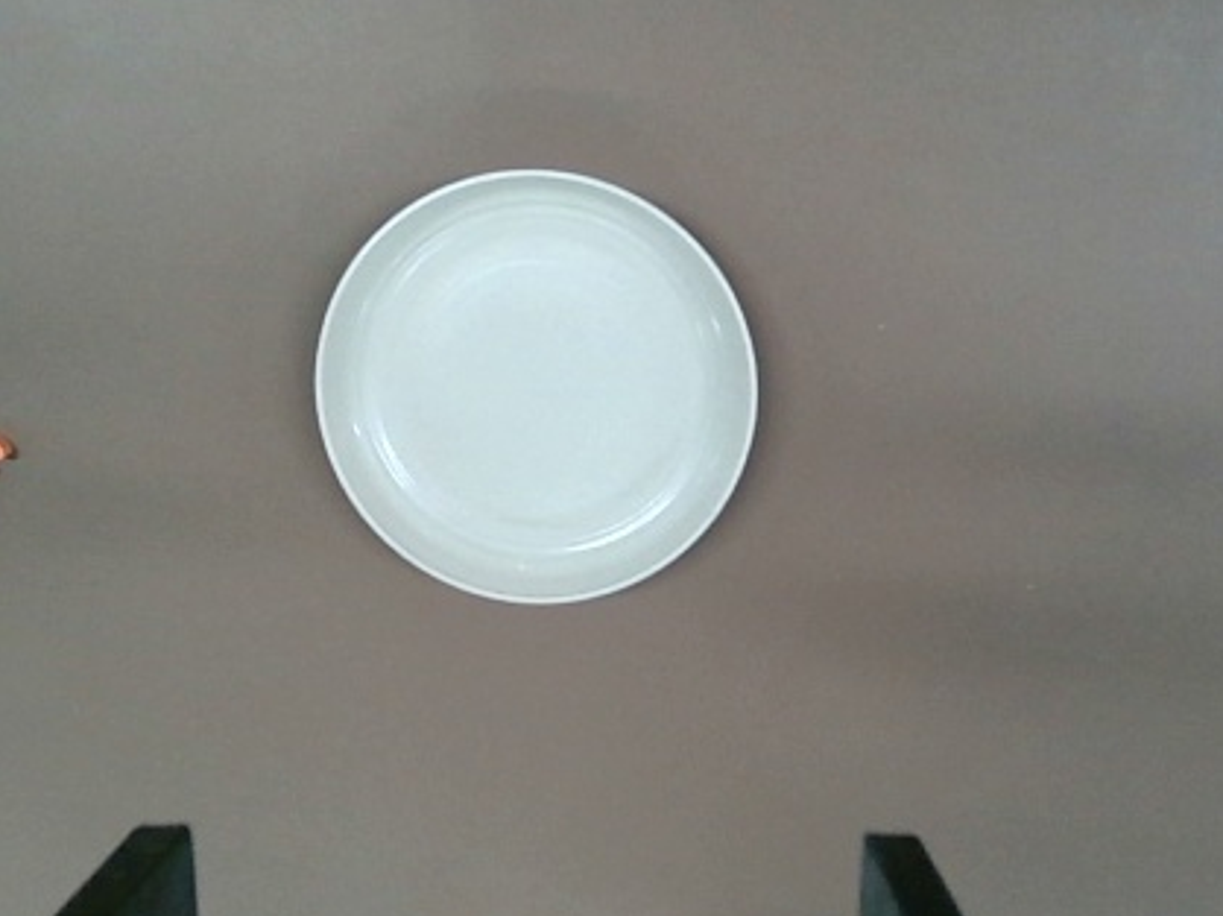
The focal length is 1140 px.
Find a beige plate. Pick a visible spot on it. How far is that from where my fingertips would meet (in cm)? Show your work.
Where the fingertips would meet: at (538, 858), depth ≈ 16.4 cm
Beige plate: at (536, 384), depth ≈ 52.6 cm
Forward = object depth - fingertip depth = 52.6 - 16.4 = 36.2 cm
Right of the fingertips ≈ -2.4 cm
Down from the fingertips ≈ -8.8 cm
Distance = √(forward² + right² + down²) = √(36.2² + (-2.4)² + (-8.8)²) = 37.3 cm
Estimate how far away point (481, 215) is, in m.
0.501
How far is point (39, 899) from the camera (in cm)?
61.6
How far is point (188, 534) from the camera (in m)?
0.559
